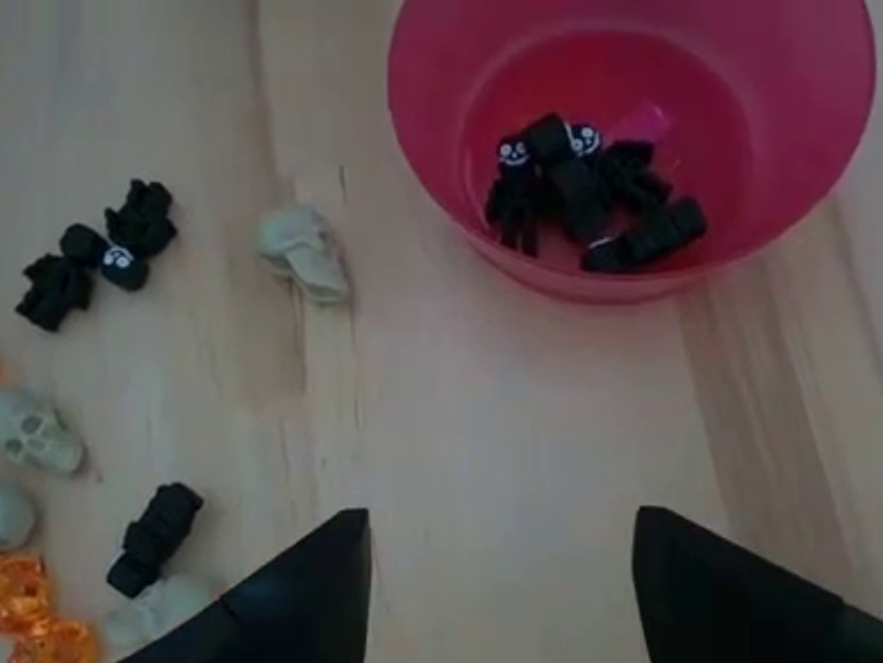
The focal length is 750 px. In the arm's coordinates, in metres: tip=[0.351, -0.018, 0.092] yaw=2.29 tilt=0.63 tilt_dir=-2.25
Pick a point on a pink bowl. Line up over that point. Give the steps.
Pink bowl: at (763, 160)
Going straight down, the gripper lands at: (514, 573)
Error right in the image ≈ 0.076 m
Error up in the image ≈ 0.116 m
Image right, in the arm's axes = (cos(yaw), sin(yaw)) = (cos(2.29), sin(2.29)) = (-0.659, 0.752)
Image up, in the arm's axes = (-sin(yaw), cos(yaw)) = (-0.752, -0.659)
Move = error right * image right + error up * image up = 0.076 * (-0.659, 0.752) + 0.116 * (-0.752, -0.659) = (-0.137, -0.019) m
Target = tip + move = (0.351, -0.018) + (-0.137, -0.019) = (0.214, -0.037) m
Distance to move = sqrt((-0.137)^2 + (-0.019)^2) = 0.138 m
Lined up already (within 0.02 m)? 0.138 >= 0.02, so no
